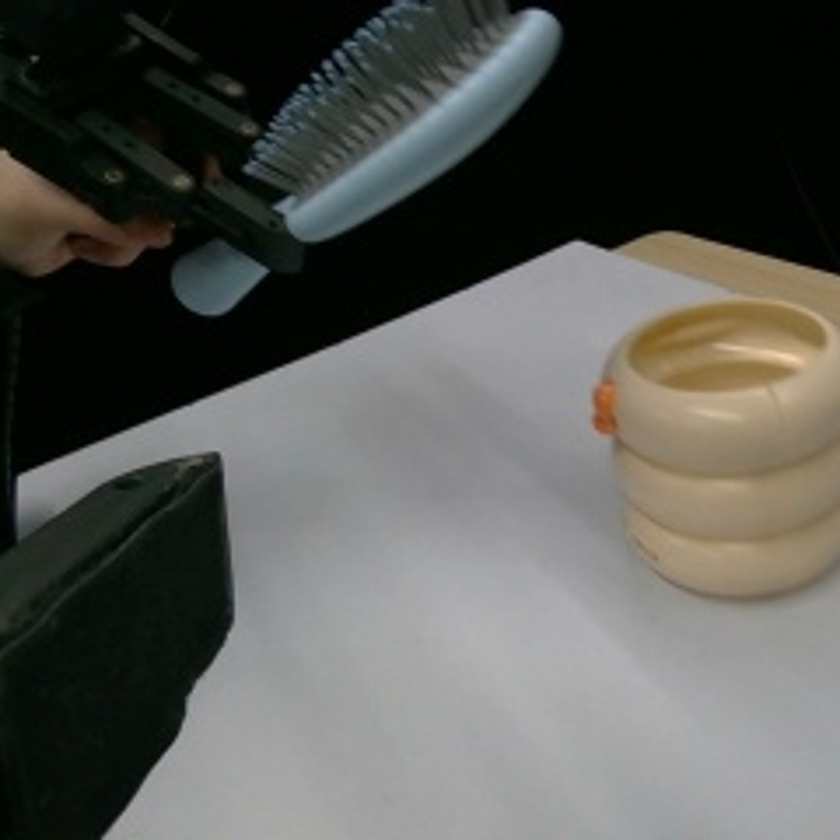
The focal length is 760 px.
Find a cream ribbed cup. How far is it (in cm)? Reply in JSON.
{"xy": [698, 449], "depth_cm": 27.8}
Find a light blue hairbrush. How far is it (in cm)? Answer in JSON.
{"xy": [435, 71], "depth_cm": 21.3}
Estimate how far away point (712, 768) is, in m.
0.261
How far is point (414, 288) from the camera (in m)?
1.126
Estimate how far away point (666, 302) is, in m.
0.567
